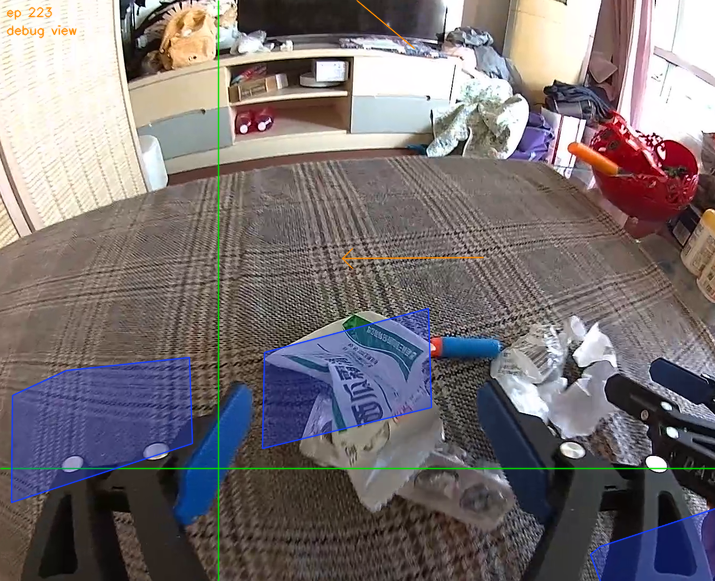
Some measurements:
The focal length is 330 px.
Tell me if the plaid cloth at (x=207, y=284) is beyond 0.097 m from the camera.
yes
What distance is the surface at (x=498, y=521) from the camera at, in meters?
0.123 m
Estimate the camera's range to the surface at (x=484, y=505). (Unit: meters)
0.125 m
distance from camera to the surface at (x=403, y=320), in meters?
0.219 m
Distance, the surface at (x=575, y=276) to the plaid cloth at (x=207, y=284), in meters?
0.324 m
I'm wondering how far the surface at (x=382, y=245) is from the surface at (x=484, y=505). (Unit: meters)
0.211 m
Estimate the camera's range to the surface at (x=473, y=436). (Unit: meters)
0.163 m
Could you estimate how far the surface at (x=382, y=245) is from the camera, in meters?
0.275 m
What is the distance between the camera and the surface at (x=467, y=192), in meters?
0.353 m
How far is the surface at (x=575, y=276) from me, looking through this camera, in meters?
0.262 m
